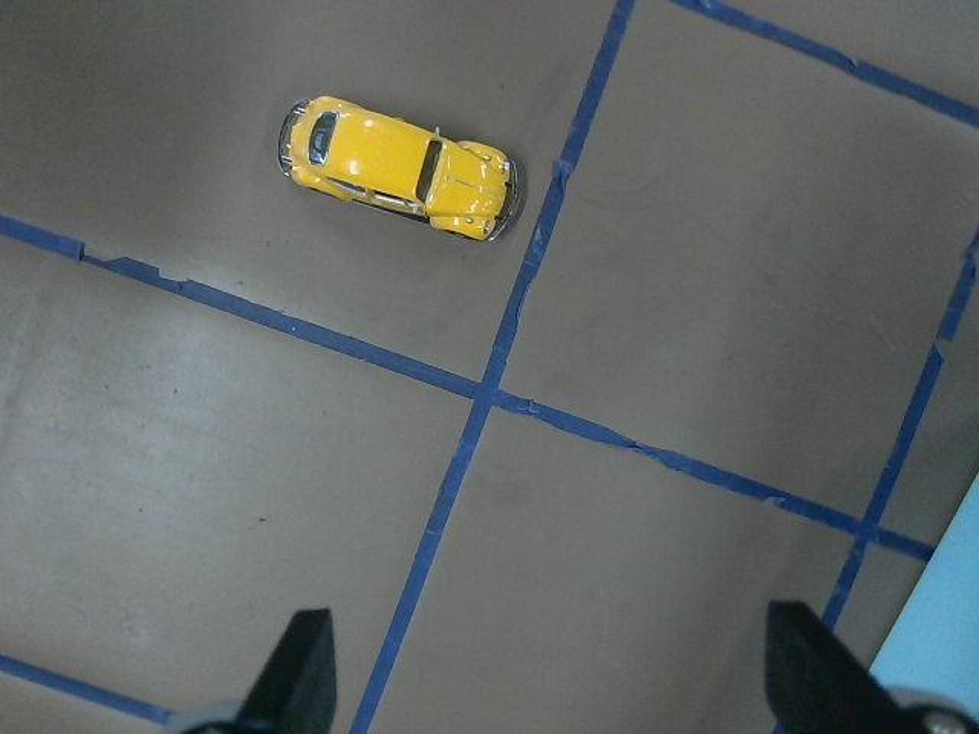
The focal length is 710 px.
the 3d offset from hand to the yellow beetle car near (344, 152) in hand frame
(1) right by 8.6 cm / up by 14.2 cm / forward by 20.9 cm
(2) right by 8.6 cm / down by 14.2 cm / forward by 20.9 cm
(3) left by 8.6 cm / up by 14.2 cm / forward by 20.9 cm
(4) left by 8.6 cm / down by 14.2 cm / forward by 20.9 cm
3
